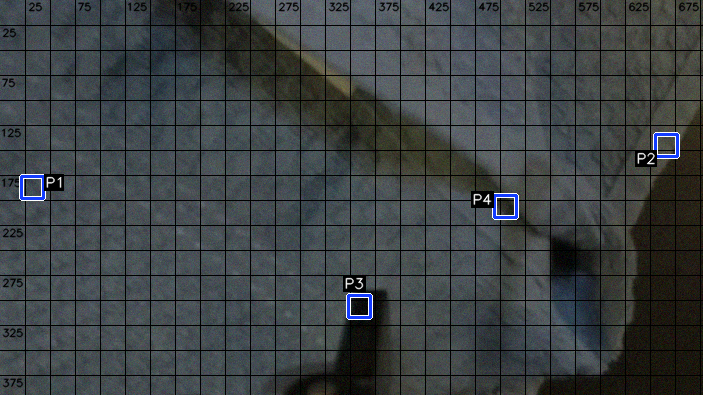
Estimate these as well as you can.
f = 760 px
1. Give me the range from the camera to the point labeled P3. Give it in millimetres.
Approx. 148 millimetres.
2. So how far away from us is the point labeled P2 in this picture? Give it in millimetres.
Approx. 226 millimetres.
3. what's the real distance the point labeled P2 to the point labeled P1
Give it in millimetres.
Approx. 175 millimetres.
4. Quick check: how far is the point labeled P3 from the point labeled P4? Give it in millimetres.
Approx. 67 millimetres.
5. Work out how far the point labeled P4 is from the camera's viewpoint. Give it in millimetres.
Approx. 200 millimetres.
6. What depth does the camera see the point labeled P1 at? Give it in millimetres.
Approx. 185 millimetres.
